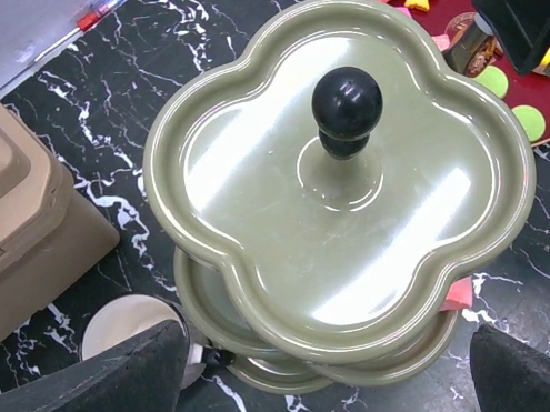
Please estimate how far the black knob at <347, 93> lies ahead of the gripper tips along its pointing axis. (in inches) 3.6 in
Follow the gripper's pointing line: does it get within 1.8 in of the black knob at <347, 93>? yes
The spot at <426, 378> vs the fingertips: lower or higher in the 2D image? lower
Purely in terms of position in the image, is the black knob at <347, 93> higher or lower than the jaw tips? higher
